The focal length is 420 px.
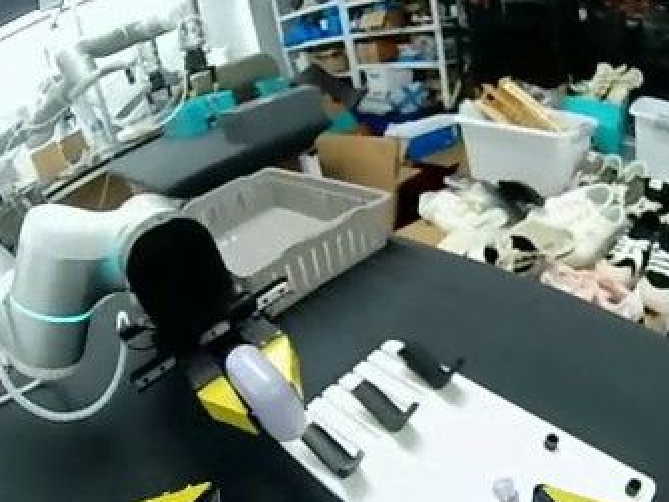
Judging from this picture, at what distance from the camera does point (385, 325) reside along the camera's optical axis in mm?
470

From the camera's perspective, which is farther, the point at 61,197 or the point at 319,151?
the point at 61,197

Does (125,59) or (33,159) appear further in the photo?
(33,159)

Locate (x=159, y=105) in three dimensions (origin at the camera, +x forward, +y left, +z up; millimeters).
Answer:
(1971, 901, 785)

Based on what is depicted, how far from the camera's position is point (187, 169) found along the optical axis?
55.42 inches

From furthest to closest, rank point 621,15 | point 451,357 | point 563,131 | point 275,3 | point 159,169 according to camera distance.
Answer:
point 275,3 > point 621,15 > point 159,169 > point 563,131 > point 451,357

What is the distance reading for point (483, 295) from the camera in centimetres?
47.8

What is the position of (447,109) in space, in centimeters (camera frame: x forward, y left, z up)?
(349.4, -94.9, 128.6)

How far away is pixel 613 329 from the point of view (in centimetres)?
38.1

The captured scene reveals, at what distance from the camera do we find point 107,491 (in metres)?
0.34

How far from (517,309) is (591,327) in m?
0.09

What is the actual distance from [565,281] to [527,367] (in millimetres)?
460

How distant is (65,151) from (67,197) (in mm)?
578

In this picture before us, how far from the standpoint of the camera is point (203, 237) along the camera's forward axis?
28.6 cm

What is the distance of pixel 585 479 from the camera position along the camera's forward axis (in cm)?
24.4

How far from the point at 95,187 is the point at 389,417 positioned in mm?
2926

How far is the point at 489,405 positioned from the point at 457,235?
734mm

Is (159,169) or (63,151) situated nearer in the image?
(159,169)

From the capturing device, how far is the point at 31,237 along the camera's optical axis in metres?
0.33

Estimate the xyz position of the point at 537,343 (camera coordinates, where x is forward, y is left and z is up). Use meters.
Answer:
(0.391, -0.209, -0.089)

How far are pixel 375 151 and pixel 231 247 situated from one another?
3.550ft

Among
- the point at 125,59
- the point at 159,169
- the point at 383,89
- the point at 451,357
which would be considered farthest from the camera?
the point at 383,89

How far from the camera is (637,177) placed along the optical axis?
3.368ft
